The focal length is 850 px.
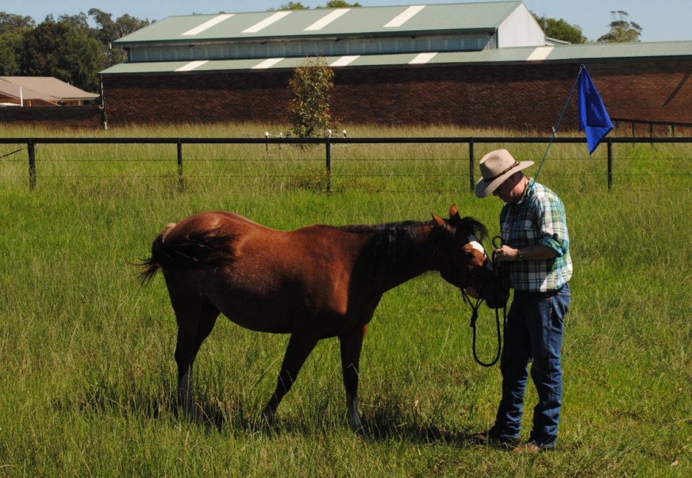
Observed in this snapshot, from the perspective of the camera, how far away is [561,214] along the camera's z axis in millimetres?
5094

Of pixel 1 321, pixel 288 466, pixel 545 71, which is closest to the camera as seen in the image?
pixel 288 466

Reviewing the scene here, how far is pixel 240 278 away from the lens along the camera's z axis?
5.55m

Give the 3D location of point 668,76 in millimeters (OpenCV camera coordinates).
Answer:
(14297, -7201, 37469)

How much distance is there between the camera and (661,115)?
37500 millimetres

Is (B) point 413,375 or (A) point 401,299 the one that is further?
(A) point 401,299

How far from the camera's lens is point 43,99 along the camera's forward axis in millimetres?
69312

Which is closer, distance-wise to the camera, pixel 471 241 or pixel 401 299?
pixel 471 241

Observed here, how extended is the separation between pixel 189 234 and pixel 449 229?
1804 mm

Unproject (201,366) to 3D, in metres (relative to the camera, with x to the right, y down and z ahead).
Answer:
(-1.10, 0.97, 6.43)

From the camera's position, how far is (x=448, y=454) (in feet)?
17.0

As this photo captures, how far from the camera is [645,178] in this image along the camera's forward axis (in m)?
16.0

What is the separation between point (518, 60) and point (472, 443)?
35.2 meters

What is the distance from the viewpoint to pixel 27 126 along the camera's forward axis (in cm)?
4209

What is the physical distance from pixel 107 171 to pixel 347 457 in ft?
45.5

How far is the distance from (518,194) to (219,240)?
199 centimetres

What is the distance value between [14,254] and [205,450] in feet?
21.6

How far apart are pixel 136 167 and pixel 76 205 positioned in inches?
198

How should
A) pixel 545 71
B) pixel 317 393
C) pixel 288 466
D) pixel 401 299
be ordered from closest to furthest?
pixel 288 466 < pixel 317 393 < pixel 401 299 < pixel 545 71

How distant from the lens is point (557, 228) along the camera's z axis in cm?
502

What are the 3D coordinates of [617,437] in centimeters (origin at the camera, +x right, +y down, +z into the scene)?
(176, 129, 549)

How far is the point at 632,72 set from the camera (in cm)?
3781
